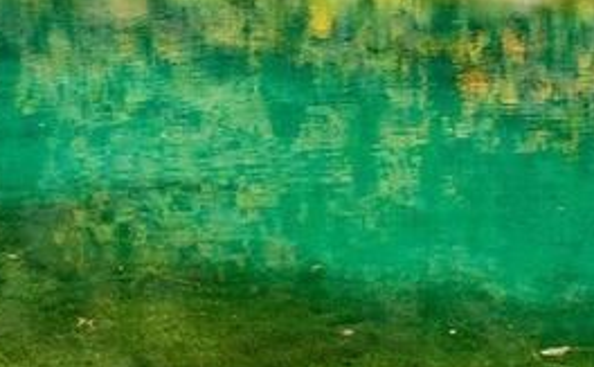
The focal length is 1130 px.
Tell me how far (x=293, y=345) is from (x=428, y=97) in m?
12.7

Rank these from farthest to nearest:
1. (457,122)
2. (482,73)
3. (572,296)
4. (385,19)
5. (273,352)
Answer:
(385,19)
(482,73)
(457,122)
(572,296)
(273,352)

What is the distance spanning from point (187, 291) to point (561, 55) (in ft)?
62.2

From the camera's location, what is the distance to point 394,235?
1298cm

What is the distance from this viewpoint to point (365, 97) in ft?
70.8

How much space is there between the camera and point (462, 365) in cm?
935

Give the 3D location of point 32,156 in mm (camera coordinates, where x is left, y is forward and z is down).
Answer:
(3828, 16332, -392)

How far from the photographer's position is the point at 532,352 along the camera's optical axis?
9724mm

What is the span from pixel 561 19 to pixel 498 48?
7663 mm

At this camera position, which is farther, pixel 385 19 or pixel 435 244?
pixel 385 19

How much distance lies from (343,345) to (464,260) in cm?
291

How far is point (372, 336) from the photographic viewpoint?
994cm

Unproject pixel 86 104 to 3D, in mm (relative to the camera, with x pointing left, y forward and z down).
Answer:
(3767, 20179, -1412)

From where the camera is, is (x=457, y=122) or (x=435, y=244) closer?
(x=435, y=244)

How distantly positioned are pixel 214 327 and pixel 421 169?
6781 millimetres

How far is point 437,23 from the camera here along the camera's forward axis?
33.5 metres

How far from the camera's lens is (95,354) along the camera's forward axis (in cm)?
924

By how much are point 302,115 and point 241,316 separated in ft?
32.0

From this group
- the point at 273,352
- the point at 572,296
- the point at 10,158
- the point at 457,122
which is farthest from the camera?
the point at 457,122

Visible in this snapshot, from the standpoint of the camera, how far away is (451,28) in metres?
32.5

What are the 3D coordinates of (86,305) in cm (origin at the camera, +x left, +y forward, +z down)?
(193, 1039, 111)

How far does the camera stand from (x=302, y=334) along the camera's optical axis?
9927mm

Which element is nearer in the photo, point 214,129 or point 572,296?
point 572,296
